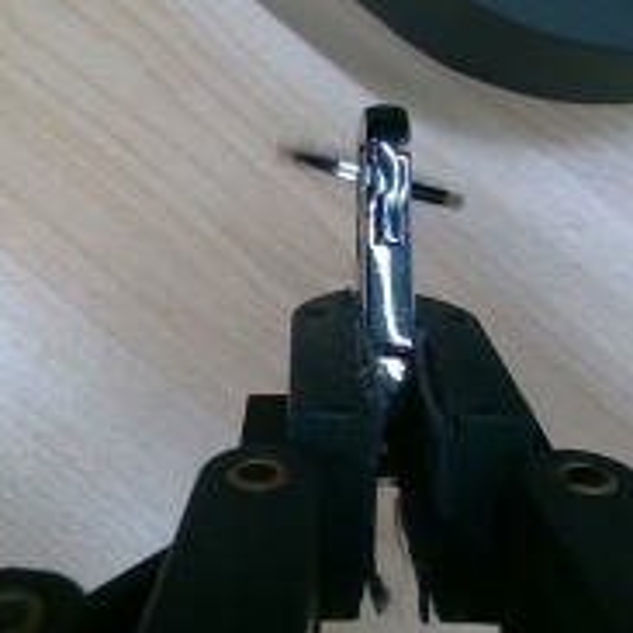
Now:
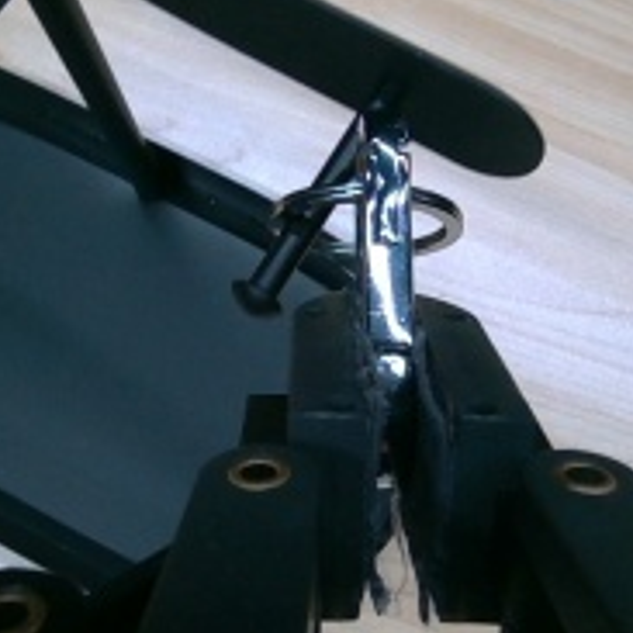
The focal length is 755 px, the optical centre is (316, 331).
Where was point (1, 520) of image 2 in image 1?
out of view
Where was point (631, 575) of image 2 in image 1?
on the gripper
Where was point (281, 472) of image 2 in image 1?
on the gripper
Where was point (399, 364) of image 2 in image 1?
moved
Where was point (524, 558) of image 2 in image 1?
on the gripper
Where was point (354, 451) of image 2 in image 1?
on the gripper
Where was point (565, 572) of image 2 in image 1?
on the gripper
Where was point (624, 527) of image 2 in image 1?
on the gripper
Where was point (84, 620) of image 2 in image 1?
on the gripper
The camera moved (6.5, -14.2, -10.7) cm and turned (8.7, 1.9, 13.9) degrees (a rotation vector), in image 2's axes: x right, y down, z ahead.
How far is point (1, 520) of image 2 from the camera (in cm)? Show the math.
Match in image 1: out of view, so can't triangulate
Depth by eye ~ 28.6 cm
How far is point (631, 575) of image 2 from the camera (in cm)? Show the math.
Match in image 1: it moves with the camera, so can't triangulate
Depth by eye ~ 6.0 cm
